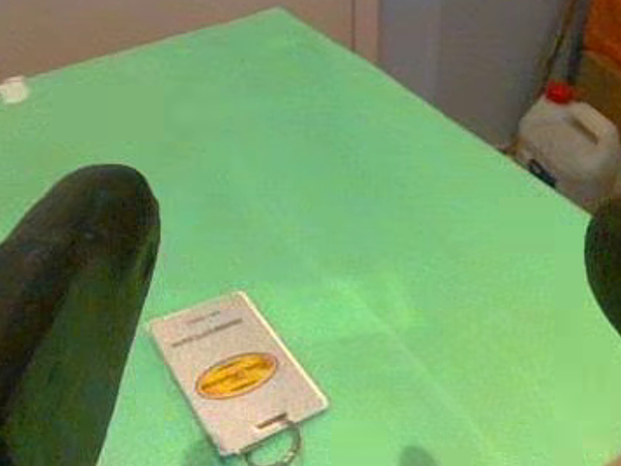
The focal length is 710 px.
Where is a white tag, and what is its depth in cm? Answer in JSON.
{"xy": [234, 374], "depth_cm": 29.6}
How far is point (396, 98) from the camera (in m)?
0.497
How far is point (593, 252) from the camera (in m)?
0.101
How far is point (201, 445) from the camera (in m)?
0.271
